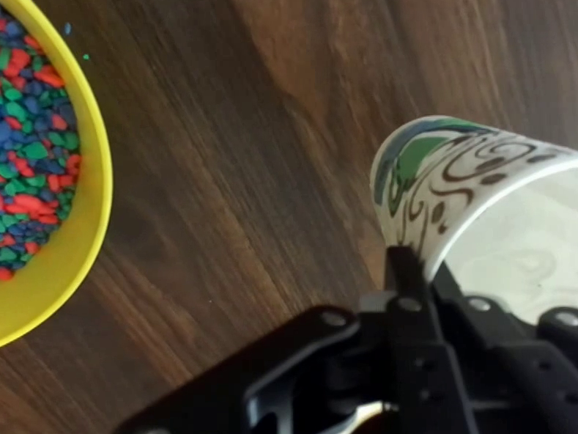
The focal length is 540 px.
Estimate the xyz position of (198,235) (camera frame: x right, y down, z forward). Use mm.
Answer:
(-49, 10, 294)

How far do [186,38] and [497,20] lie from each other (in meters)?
0.158

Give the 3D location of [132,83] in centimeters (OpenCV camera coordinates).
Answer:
(-7.3, -6.3, 25.7)

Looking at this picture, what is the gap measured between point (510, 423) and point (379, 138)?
0.215m

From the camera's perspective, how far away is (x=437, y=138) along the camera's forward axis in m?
0.212

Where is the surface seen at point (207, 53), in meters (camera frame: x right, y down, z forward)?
(-0.038, -0.077, 0.257)

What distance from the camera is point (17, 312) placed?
23.2 cm

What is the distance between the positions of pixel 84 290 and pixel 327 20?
190mm

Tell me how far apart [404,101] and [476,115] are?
4.4 centimetres

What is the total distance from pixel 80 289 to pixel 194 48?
142 mm

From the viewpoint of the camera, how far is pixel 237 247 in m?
0.301

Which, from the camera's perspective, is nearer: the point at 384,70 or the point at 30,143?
the point at 30,143

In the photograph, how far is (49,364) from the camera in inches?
12.30

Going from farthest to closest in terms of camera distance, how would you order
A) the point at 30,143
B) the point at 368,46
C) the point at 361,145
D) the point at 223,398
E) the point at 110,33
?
the point at 361,145, the point at 368,46, the point at 110,33, the point at 30,143, the point at 223,398

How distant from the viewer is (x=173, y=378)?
1.085 ft

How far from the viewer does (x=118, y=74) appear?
0.834 feet

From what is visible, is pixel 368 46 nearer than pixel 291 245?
Yes

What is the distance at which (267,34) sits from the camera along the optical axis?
0.258 m

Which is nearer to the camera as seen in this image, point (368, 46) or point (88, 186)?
point (88, 186)

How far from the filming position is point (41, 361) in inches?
12.21

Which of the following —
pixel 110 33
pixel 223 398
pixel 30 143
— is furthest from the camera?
pixel 110 33

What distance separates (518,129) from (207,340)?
8.64 inches

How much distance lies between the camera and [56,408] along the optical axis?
32.6 centimetres
